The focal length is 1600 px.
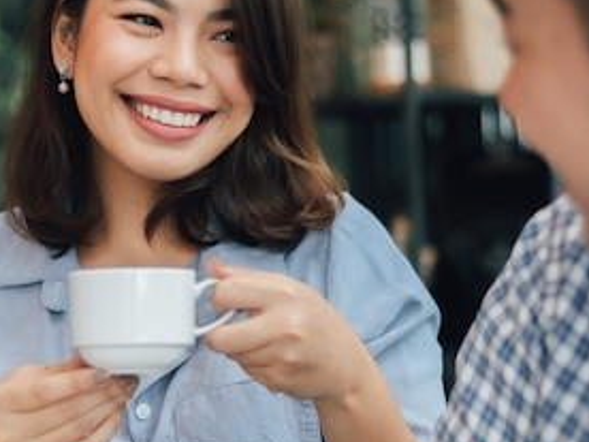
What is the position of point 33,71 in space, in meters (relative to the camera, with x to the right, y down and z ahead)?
(-0.31, -0.17, 1.88)

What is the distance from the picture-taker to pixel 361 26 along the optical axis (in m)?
3.19

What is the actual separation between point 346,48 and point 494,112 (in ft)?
1.05

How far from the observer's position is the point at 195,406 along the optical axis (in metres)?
1.63

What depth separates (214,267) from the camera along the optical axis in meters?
1.31

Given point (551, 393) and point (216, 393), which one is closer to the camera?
point (551, 393)

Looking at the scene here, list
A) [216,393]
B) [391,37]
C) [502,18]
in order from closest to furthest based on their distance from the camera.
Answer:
[502,18]
[216,393]
[391,37]

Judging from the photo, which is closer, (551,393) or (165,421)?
(551,393)

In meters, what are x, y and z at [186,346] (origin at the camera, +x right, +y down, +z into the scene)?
(-0.08, 0.10, 1.24)

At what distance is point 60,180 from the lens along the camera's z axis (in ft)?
5.95

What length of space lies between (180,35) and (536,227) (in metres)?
0.54

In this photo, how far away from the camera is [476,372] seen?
122cm

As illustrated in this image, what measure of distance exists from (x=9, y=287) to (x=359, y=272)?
38 centimetres

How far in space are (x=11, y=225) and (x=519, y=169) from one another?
1558 mm

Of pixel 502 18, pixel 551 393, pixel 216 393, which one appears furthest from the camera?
pixel 216 393

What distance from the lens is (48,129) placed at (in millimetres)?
1835

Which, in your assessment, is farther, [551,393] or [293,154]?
[293,154]

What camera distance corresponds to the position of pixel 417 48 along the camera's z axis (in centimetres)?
311

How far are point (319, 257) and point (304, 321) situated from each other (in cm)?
40

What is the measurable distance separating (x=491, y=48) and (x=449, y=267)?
1.44ft

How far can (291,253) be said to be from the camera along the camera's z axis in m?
1.73

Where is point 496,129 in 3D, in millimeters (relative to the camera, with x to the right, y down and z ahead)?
(402, -183, 3176)

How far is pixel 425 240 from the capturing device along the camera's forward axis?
3.16 meters
